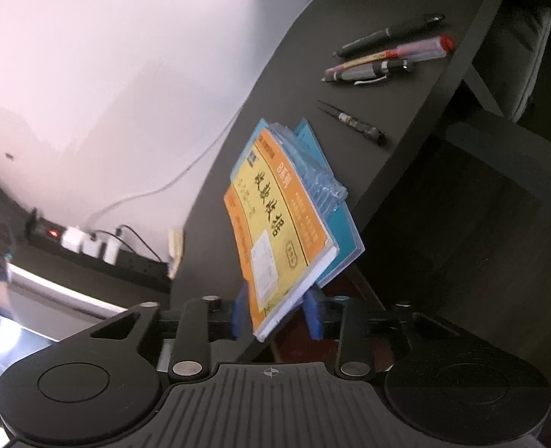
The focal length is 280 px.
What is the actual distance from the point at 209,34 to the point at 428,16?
0.437 metres

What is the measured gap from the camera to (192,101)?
51.0 centimetres

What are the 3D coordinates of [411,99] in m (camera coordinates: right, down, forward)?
(0.079, -0.073, 0.141)

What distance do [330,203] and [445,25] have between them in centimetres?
14.2

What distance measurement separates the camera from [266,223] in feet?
0.602

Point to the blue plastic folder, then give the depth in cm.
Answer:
(339, 225), 16.2 cm

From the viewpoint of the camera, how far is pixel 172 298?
0.539 m

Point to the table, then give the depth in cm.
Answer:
(402,107), 14.6 cm

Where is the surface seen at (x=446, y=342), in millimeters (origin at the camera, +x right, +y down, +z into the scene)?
(45, 31, 60)

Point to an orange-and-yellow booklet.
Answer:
(274, 225)

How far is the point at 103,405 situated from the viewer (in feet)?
0.132

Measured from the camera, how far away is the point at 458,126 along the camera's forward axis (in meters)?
0.183

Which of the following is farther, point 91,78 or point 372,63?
point 91,78

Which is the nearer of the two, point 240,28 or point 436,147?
point 436,147

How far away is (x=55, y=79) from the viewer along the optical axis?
15.85 inches

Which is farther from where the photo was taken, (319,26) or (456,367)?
(319,26)

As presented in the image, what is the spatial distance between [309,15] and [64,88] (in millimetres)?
498

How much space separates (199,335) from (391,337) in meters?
0.054

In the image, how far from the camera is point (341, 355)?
63 millimetres

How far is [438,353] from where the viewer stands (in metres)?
0.057
